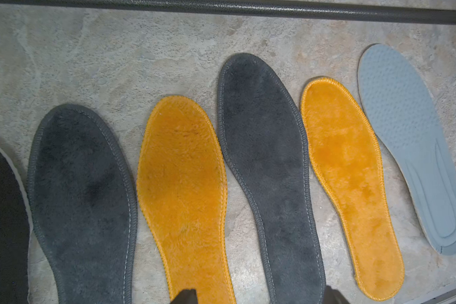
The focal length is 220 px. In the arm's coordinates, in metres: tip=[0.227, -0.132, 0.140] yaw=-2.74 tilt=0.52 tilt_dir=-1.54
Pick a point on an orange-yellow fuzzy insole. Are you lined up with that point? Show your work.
Orange-yellow fuzzy insole: at (342, 142)
Where the gripper would land: (234, 225)
Offset right in the picture ≈ 0.116 m
Offset up in the picture ≈ 0.080 m
Picture right, in the arm's axes = (cos(yaw), sin(yaw)) = (cos(-2.74), sin(-2.74)) = (-0.920, -0.391)
Picture up, in the arm's axes = (-sin(yaw), cos(yaw)) = (0.391, -0.920)
Move = offset right · picture right + offset up · picture up = 0.116 · (-0.920, -0.391) + 0.080 · (0.391, -0.920) = (-0.075, -0.119) m
Target = tip + move = (0.227, -0.132) + (-0.075, -0.119) = (0.152, -0.251) m
Distance to move = √((-0.075)² + (-0.119)²) = 0.141 m
Lined up (within 0.02 m)? 0.141 ≥ 0.02, so no
